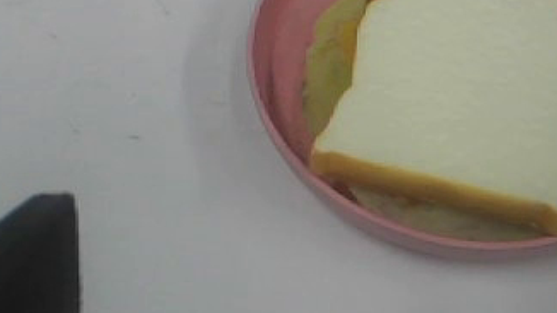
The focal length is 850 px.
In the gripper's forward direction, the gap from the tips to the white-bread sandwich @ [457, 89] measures 23.8 cm.
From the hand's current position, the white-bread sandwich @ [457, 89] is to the right.
